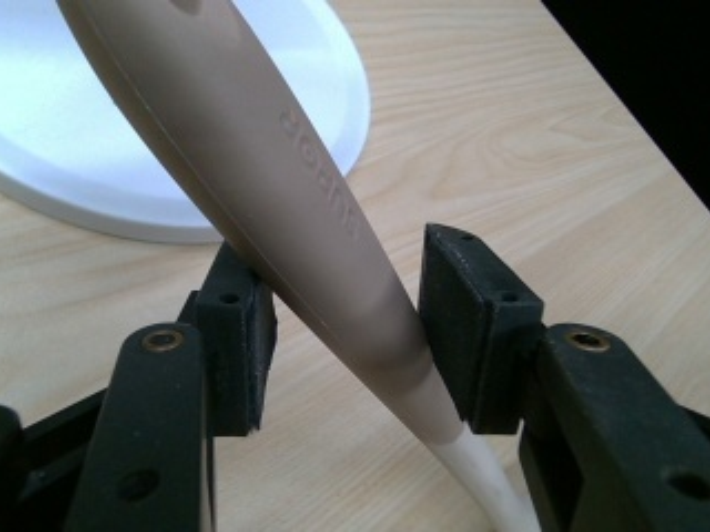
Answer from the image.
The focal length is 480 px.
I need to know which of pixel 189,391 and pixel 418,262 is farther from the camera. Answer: Pixel 418,262
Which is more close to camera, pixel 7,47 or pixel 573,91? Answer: Pixel 7,47
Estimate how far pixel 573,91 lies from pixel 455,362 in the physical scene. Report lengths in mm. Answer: Approx. 402 millimeters
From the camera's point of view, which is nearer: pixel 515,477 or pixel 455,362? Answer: Pixel 455,362
